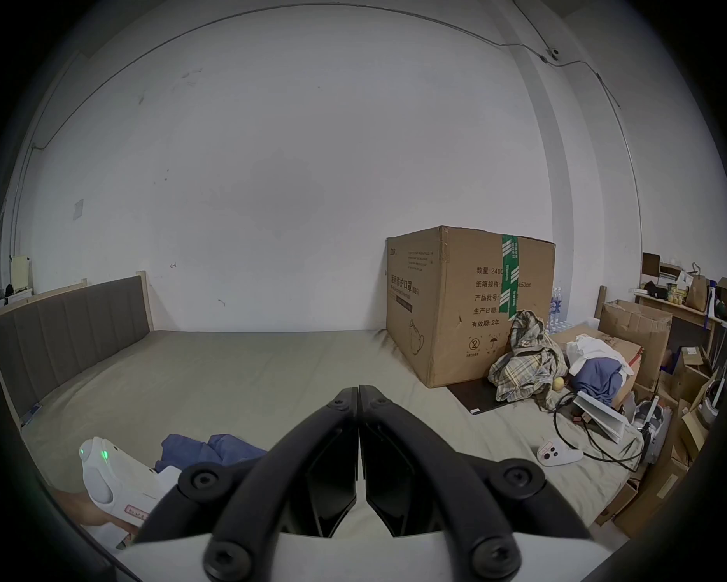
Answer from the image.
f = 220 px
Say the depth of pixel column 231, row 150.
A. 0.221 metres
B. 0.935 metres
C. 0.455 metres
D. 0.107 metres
B.
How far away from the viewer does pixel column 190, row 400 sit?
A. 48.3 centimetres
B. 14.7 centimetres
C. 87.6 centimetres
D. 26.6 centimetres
A.
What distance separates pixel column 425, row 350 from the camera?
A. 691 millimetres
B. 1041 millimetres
A.
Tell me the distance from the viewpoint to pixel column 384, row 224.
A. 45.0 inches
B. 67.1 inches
A.
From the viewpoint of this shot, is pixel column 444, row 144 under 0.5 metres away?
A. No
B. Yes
A.
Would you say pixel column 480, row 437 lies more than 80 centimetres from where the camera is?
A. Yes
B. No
B.
